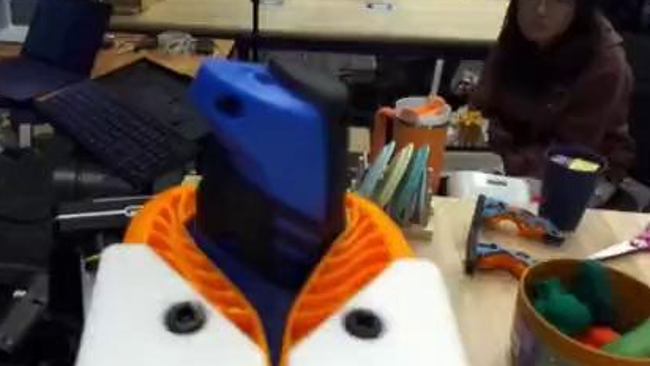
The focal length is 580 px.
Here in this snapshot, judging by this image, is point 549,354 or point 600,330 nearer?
point 549,354

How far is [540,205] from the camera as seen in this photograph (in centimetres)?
87.7

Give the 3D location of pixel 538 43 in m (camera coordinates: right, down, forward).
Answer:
(0.575, -0.381, 1.626)

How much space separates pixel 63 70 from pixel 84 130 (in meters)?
0.803

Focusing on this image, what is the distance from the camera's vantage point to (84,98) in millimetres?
1192

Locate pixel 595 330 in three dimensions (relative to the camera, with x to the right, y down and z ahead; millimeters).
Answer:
(262, 144, 601)

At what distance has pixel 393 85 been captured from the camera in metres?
3.214

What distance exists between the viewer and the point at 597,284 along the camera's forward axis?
2.006ft

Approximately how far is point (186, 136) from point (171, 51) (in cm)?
97.0

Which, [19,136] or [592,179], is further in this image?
[19,136]

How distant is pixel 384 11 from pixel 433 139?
1.992 meters

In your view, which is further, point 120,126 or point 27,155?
point 27,155

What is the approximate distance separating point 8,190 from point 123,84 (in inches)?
65.97

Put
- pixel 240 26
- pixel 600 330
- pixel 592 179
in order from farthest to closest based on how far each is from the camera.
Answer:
pixel 240 26
pixel 592 179
pixel 600 330

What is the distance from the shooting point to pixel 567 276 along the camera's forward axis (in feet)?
2.084

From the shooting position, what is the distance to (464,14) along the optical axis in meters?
2.815

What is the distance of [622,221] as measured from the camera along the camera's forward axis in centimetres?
90.8

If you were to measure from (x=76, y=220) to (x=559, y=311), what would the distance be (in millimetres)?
483

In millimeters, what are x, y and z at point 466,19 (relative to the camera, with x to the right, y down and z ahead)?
(643, -755, 2722)

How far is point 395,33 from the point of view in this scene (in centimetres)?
246.9

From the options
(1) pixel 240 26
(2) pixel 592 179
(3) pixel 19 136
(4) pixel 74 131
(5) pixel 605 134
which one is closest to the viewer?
(2) pixel 592 179

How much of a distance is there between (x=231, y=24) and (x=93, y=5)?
0.866 meters

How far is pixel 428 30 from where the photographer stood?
2.521 metres
